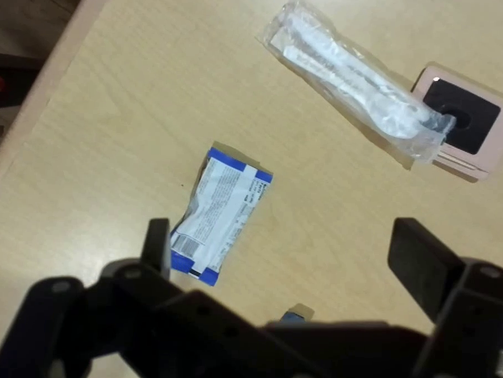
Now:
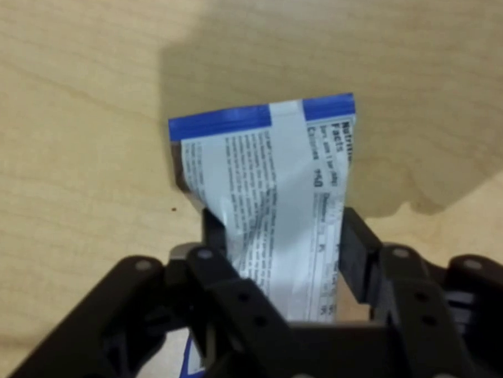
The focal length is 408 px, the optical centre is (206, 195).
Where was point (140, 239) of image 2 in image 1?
[163, 191]
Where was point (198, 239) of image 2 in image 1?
[187, 201]
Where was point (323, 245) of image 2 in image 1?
[233, 217]
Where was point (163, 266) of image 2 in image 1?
on the gripper
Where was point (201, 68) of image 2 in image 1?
[215, 138]
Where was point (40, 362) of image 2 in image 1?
on the gripper
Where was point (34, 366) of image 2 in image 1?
on the gripper
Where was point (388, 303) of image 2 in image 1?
on the gripper
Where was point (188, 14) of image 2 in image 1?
[218, 118]
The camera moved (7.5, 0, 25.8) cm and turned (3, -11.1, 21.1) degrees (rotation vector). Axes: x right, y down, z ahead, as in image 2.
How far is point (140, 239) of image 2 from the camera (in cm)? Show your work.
Match in image 1: (163, 191)
Lens distortion: small
With the camera's turn undone = (163, 191) rotated by (-3, 11.1, -21.1) degrees = (246, 213)
Disparity in x = 246 − 140 = 106 px
Pixels from centre = 246 − 206 = 40 px
Depth = (focal length × move right − pixels from centre × move ahead) / disparity = (408 × 7.5 − 40 × 25.8) / 106 = (3060 − 1032) / 106 = 2028 / 106 = 19.1 cm
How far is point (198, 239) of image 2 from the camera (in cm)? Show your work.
Match in image 1: (187, 201)
Lens distortion: small
With the camera's turn undone = (187, 201) rotated by (-3, 11.1, -21.1) degrees = (272, 214)
Disparity in x = 272 − 198 = 74 px
Pixels from centre = 272 − 206 = 66 px
Depth = (focal length × move right − pixels from centre × move ahead) / disparity = (408 × 7.5 − 66 × 25.8) / 74 = (3060 − 1702.8) / 74 = 1357.2 / 74 = 18.3 cm
